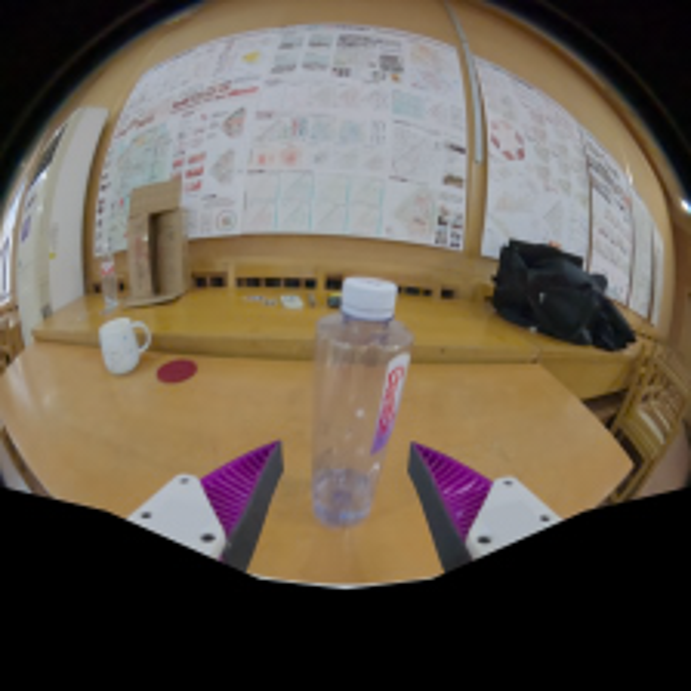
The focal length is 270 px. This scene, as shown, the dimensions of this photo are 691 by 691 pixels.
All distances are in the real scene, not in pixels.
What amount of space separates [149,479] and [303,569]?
211 mm

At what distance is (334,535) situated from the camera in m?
0.220

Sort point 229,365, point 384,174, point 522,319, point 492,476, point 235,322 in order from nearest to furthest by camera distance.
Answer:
point 492,476, point 229,365, point 235,322, point 522,319, point 384,174

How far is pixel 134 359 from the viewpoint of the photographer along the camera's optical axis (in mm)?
423

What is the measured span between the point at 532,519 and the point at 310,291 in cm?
89.1

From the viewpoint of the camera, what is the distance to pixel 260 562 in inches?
6.99

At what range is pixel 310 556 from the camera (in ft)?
0.633

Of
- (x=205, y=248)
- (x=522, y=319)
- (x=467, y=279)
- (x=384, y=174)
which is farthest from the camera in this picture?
(x=467, y=279)

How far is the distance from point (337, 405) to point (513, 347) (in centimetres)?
61.6

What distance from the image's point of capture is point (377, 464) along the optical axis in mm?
194

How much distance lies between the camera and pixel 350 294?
15.3 cm

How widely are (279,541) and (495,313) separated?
962mm

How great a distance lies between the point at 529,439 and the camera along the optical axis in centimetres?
34.8

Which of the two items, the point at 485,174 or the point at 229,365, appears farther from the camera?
the point at 485,174

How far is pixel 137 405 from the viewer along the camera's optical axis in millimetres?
343

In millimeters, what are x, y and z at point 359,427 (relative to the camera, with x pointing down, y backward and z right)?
(54, -169, 9)

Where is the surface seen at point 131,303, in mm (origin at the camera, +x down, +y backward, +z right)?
(-134, -669, -710)

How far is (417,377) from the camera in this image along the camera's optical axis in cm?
52.1

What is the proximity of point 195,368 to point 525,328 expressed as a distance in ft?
3.083

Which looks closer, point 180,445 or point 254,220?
point 180,445

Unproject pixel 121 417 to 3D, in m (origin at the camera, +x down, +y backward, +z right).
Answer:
(0.119, -0.306, -0.362)

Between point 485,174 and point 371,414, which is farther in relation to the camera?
point 485,174

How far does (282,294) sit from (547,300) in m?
0.847
